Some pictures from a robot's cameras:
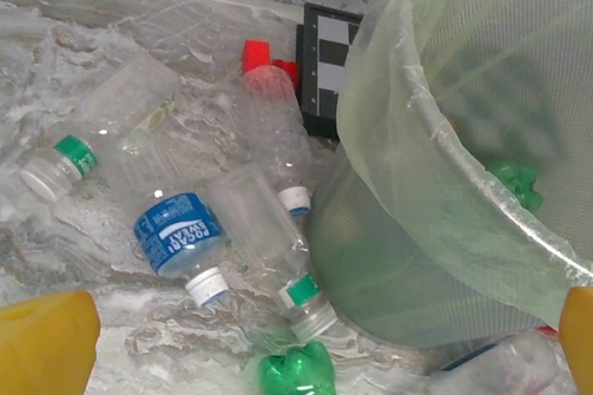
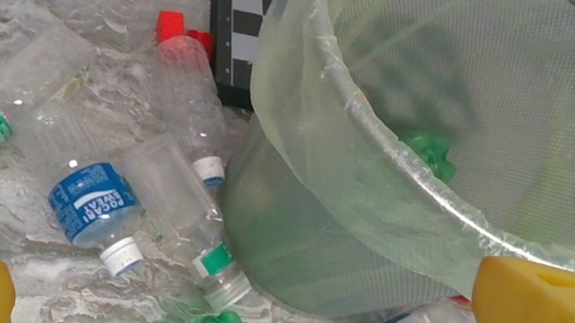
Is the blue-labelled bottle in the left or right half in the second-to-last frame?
left
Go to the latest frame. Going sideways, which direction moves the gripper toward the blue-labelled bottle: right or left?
left
